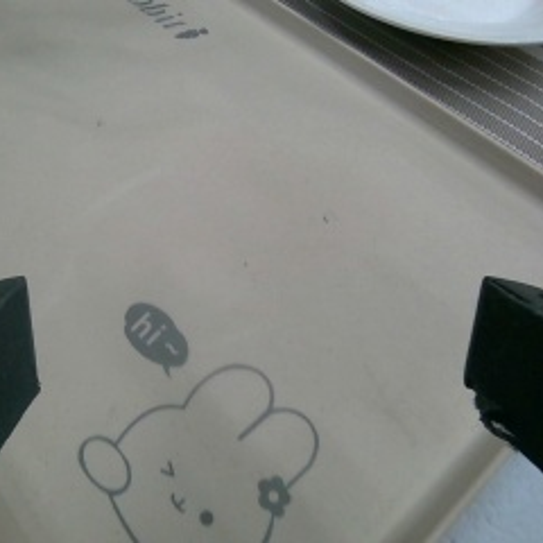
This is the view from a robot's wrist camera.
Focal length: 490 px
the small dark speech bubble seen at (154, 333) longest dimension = 3.2 centimeters.
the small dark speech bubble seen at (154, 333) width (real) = 1.7 centimeters.
